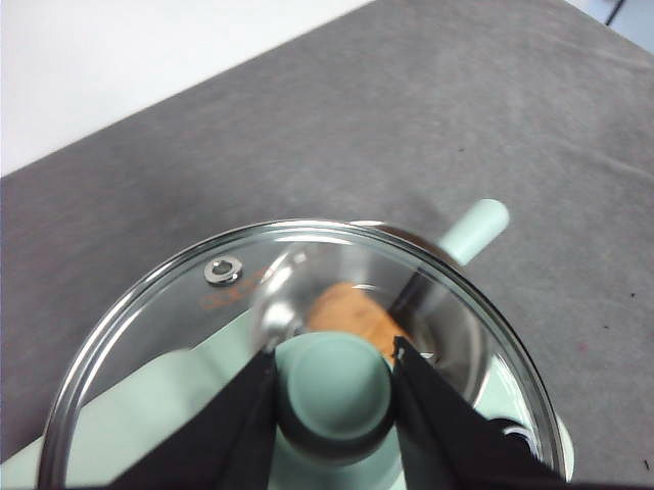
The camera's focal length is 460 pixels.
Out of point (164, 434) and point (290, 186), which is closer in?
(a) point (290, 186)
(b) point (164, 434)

(b)

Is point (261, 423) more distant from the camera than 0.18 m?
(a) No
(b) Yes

(a)

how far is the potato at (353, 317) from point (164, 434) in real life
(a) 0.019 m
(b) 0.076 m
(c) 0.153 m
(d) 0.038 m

(b)

